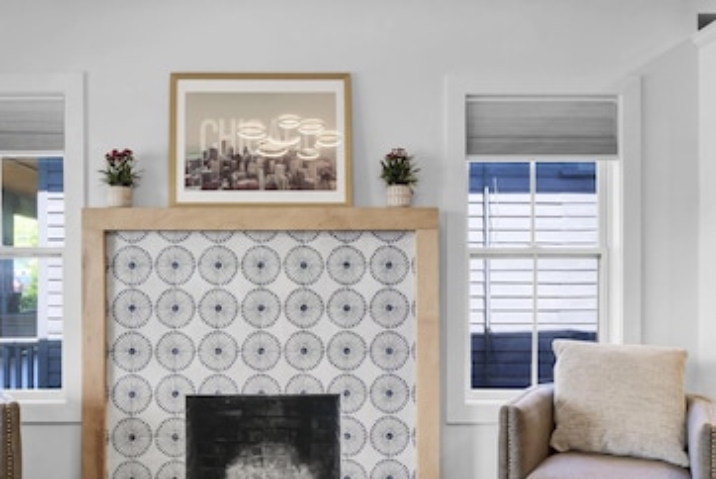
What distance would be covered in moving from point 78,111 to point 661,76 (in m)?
2.90

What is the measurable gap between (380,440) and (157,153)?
5.87 feet

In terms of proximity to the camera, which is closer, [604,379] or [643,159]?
[604,379]

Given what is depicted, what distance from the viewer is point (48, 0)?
3.82m

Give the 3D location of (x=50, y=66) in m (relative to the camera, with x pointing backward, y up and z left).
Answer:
(-3.81, 0.85, 1.52)

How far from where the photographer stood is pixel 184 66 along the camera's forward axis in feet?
12.7

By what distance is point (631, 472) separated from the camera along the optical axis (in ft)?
9.69

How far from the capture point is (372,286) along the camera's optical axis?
3.78 m

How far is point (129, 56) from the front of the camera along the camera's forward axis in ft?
12.6

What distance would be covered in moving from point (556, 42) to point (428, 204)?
3.38ft

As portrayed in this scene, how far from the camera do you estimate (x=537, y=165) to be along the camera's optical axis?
4.16 meters

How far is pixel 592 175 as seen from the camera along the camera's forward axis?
4180 mm

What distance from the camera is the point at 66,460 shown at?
3.68m

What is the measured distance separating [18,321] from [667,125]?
135 inches

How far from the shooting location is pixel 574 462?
3.08 meters

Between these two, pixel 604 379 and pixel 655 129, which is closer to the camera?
pixel 604 379

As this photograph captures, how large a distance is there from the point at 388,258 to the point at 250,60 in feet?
3.92

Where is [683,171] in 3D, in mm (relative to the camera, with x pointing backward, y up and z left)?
(-4007, 329, -1599)

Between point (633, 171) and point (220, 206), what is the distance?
2.07m

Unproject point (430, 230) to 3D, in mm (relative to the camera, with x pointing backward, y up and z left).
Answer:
(-3772, 38, -340)
